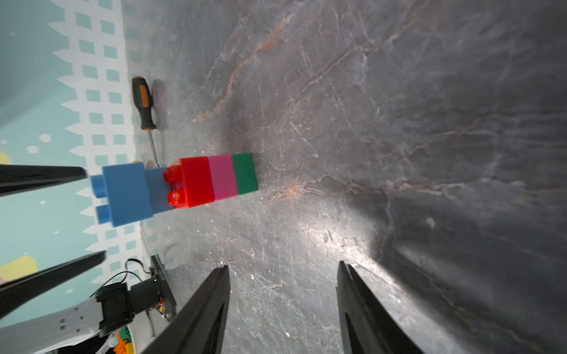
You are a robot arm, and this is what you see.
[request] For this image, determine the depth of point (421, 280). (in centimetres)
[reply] 8.8 centimetres
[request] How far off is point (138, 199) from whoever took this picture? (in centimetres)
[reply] 11.4 centimetres
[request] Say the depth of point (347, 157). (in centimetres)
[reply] 10.7 centimetres
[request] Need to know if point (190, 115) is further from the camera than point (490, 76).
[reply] yes
